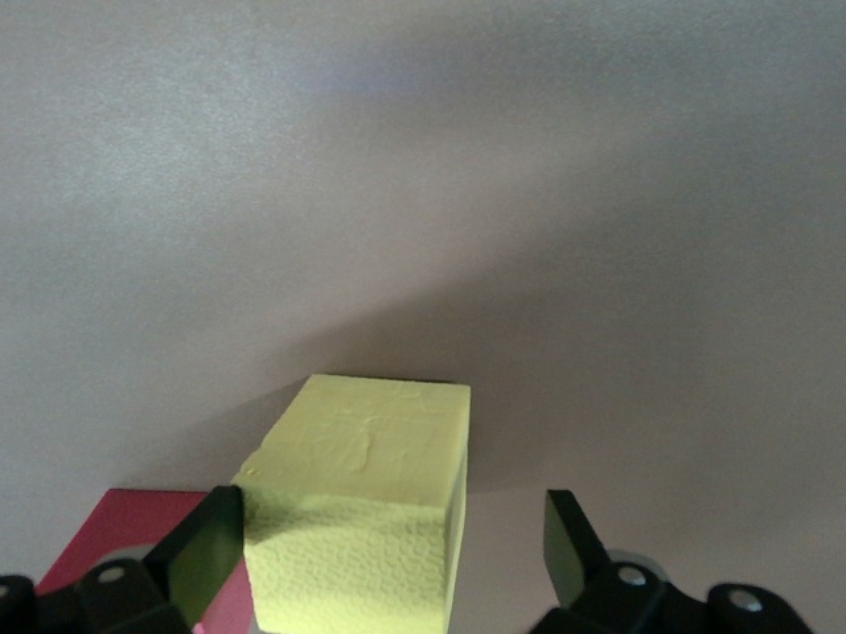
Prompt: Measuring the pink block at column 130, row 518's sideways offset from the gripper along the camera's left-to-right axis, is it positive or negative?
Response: negative

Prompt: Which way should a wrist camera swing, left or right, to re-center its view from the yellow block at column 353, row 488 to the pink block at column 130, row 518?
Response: left

